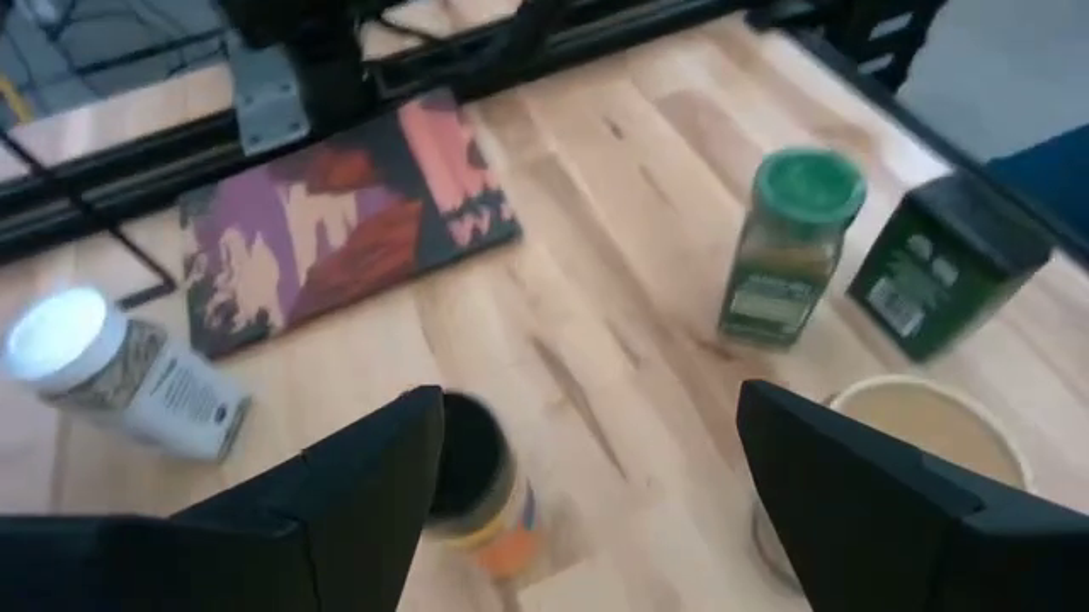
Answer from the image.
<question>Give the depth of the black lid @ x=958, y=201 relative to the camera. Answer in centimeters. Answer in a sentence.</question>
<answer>Seen from the camera, the black lid @ x=958, y=201 lies at a depth of 24.7 centimeters.</answer>
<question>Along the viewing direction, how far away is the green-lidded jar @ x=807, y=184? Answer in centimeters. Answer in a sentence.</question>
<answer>The distance between the lens and the green-lidded jar @ x=807, y=184 is 22.9 centimeters.</answer>
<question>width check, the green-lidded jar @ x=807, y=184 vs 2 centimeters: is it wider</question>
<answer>yes</answer>
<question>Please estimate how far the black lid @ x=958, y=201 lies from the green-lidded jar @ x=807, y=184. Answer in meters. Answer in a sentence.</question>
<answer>The segment joining the black lid @ x=958, y=201 and the green-lidded jar @ x=807, y=184 has a length of 0.080 meters.</answer>
